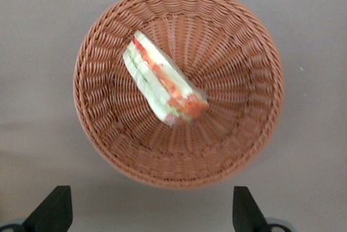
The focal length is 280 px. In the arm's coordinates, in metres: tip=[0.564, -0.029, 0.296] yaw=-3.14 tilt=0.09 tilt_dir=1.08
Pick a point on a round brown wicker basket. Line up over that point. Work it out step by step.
Round brown wicker basket: pixel (98, 141)
Where the gripper would land: (169, 114)
Offset right in the image: about -0.110 m
Offset up in the image: about -0.062 m
Image right, in the arm's axes = (cos(yaw), sin(yaw)) = (cos(-3.14), sin(-3.14)) = (-1.000, -0.002)
Image up, in the arm's axes = (-sin(yaw), cos(yaw)) = (0.002, -1.000)
Move = offset right * image right + offset up * image up = -0.110 * (-1.000, -0.002) + (-0.062) * (0.002, -1.000) = (0.110, 0.062) m
Goal = tip + move = (0.564, -0.029) + (0.110, 0.062) = (0.674, 0.033) m
Distance to move = sqrt(0.110^2 + 0.062^2) = 0.126 m
Lined up before moving (within 0.02 m)? 0.126 >= 0.02, so no
